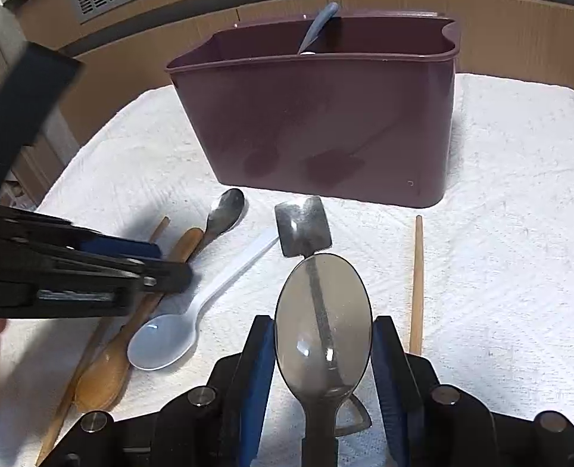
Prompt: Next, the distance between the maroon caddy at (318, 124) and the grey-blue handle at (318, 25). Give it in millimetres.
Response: Roughly 77 mm.

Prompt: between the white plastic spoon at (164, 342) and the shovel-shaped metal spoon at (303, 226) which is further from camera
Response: I think the shovel-shaped metal spoon.

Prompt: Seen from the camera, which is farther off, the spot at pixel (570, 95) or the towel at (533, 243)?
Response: Probably the spot at pixel (570, 95).

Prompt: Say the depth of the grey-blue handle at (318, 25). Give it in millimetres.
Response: It's roughly 218 mm from the lens.

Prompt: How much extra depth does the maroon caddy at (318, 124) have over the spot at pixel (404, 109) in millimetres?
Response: It's 31 mm deeper.

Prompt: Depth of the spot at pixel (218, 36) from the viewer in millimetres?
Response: I'd say 260 mm.

